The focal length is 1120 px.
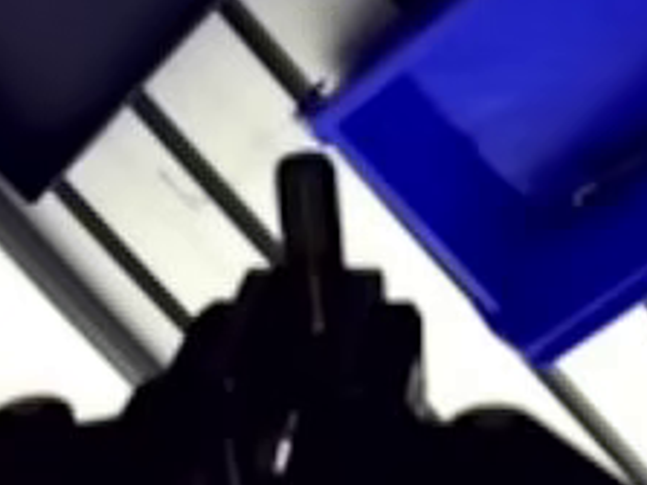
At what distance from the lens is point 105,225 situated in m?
0.430

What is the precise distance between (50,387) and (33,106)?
0.118 m

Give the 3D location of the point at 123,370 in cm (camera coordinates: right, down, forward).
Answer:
(-8.0, 5.0, 43.7)

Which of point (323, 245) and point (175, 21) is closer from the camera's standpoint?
point (323, 245)

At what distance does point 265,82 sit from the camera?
1.263 ft

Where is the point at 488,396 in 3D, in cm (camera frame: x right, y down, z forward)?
(6.2, 5.9, 41.9)

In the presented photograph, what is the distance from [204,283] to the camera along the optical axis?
42.3cm

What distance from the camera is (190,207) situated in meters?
0.412

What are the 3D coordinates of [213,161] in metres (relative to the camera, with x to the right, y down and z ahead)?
(-0.040, -0.029, 0.401)

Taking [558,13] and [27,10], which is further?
[27,10]

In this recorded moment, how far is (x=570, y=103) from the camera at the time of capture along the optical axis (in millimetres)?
365

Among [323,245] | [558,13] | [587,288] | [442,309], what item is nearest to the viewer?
[323,245]

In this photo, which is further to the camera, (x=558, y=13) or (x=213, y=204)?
(x=213, y=204)

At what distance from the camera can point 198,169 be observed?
0.409 metres

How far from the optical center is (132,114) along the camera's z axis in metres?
0.400

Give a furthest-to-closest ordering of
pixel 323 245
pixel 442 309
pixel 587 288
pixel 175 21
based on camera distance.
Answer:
pixel 442 309, pixel 175 21, pixel 587 288, pixel 323 245

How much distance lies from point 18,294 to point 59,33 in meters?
0.107

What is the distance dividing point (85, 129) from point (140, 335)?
0.092 meters

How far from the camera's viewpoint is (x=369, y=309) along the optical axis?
16.3 cm

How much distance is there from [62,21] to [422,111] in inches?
5.20

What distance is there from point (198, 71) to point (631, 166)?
15.3cm

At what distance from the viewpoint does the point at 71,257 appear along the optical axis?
43.3 cm

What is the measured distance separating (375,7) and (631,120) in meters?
0.094
